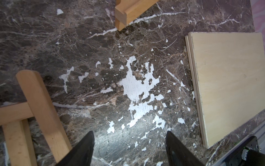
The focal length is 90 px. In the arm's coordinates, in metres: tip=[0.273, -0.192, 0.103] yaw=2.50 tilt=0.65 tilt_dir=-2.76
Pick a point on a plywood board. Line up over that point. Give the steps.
Plywood board: pixel (226, 80)
Going straight down, the gripper lands at: (112, 113)
Gap right in the picture ~ 0.371 m
Gap up in the picture ~ 0.072 m
Picture right, in the arm's axes = (cos(yaw), sin(yaw)) = (cos(2.50), sin(2.50)) = (-0.801, 0.598)
Picture up, in the arm's axes = (-sin(yaw), cos(yaw)) = (-0.598, -0.801)
Move = gap right * picture right + gap up * picture up = 0.371 * (-0.801, 0.598) + 0.072 * (-0.598, -0.801) = (-0.340, 0.164) m
Target = tip + move = (0.273, -0.192) + (-0.340, 0.164) = (-0.067, -0.028) m
Length of the move = sqrt((-0.340)**2 + 0.164**2) = 0.377 m
Lined up to begin with (within 0.02 m)? 0.377 >= 0.02, so no
